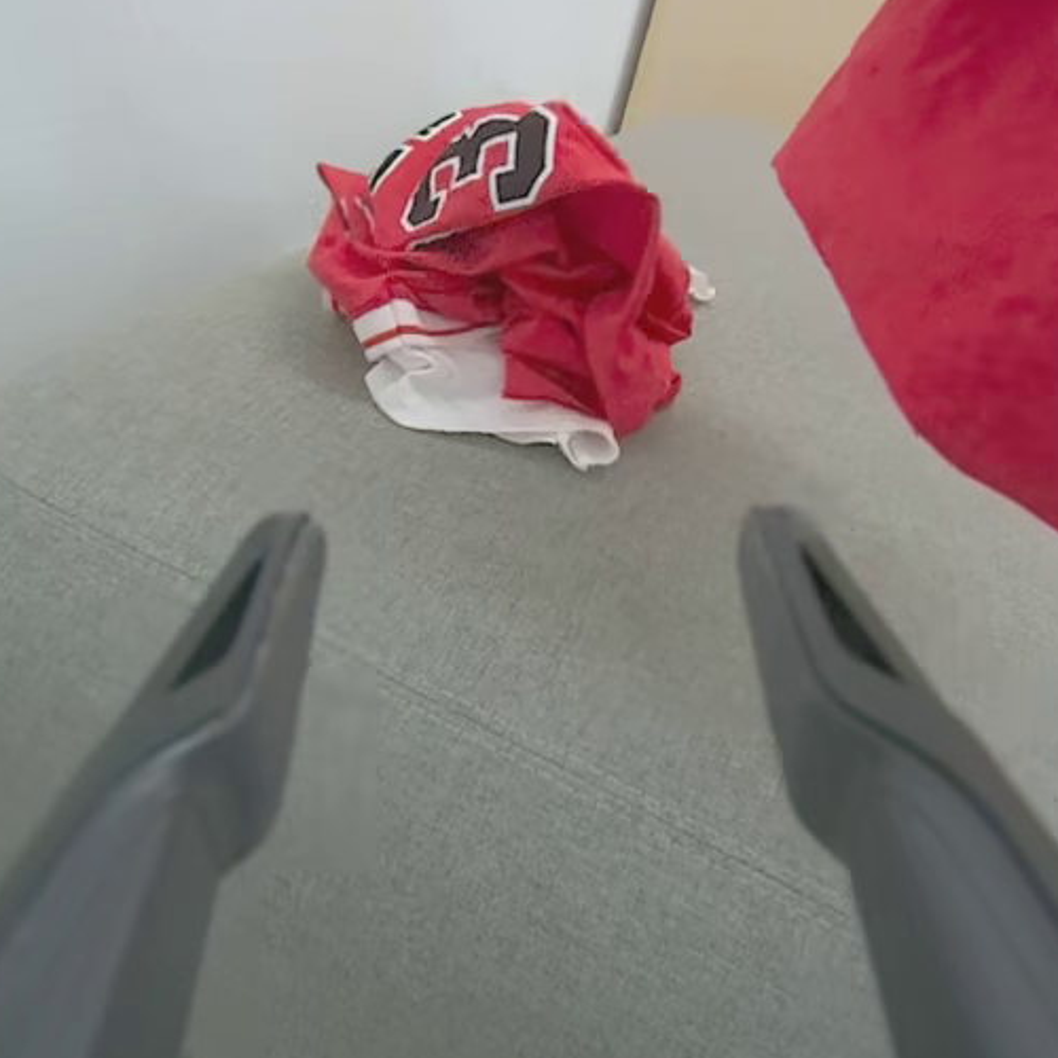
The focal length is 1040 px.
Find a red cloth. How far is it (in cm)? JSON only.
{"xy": [498, 229], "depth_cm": 40.4}
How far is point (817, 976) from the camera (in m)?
0.298
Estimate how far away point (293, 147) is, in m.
0.913
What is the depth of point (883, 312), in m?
0.300
